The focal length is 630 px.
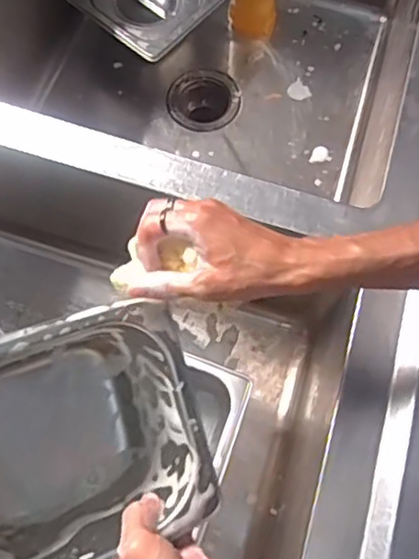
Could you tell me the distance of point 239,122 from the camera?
92.9 centimetres

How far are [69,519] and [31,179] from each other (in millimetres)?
454

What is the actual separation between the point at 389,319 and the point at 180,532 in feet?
0.769

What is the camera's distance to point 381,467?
0.515 metres

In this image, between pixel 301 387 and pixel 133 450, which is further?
pixel 301 387

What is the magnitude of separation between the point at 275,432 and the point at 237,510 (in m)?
0.386

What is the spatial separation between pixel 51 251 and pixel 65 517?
1.415 feet

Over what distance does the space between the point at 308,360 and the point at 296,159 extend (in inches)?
11.32

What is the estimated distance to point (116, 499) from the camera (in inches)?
19.78

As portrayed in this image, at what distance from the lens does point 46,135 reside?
1.903 feet

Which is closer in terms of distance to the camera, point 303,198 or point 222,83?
point 303,198

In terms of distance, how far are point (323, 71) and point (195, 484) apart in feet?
2.322

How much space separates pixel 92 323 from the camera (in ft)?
1.465

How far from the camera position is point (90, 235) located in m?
0.847

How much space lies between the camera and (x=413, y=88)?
59.6 cm

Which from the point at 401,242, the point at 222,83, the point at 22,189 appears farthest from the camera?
the point at 222,83

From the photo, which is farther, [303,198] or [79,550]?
[303,198]

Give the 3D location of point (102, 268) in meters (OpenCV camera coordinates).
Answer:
(-0.145, -0.020, 0.860)

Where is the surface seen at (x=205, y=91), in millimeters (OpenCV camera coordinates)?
(-6, -316, 1009)

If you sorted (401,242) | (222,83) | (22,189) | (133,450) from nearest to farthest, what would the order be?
(401,242) → (133,450) → (22,189) → (222,83)

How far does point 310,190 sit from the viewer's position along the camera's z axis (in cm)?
89.0

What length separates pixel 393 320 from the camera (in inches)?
21.33

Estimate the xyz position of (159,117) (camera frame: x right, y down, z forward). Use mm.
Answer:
(-77, -249, 931)
